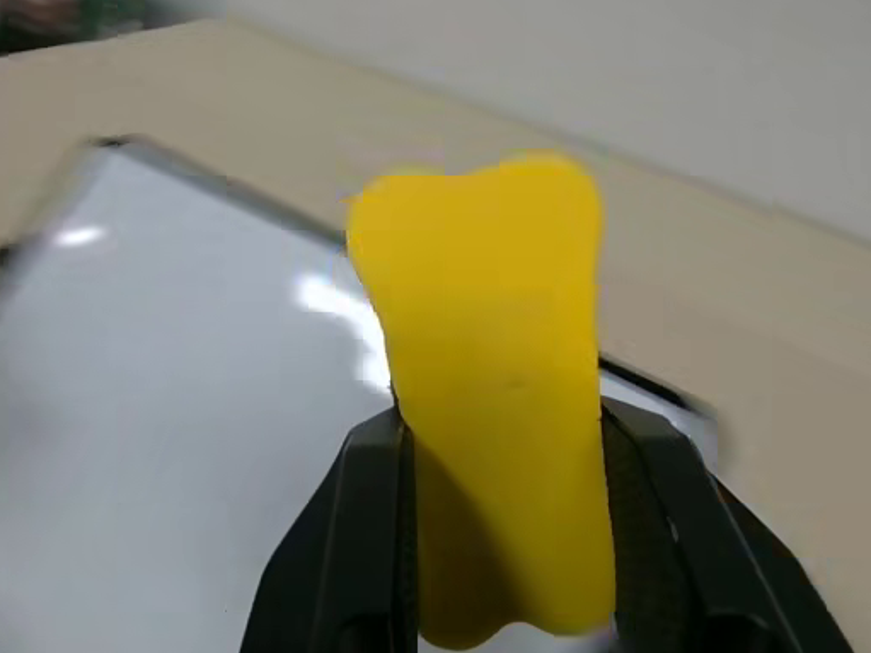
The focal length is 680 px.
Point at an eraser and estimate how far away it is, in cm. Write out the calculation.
Position in the image: (496, 386)
Endpoints: (468, 175), (524, 622)
Size in the image = √((524 - 468)² + (622 - 175)²) = 450 px
True size ≈ 6.3 cm
Depth = focal length × true size / size in the image = 680 × 6.3 / 450 = 9.5 cm
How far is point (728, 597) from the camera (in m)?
0.063
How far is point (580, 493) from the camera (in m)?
0.089
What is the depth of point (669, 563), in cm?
6.8
